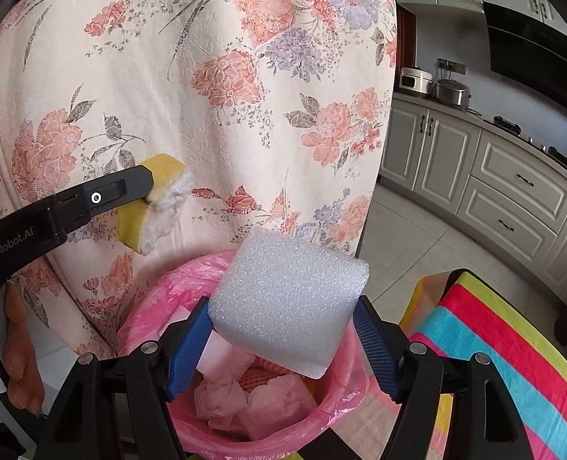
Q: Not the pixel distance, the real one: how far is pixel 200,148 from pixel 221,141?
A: 2.8 cm
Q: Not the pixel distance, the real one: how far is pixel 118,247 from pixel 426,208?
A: 182.7 cm
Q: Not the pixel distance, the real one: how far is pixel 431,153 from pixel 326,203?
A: 136.5 cm
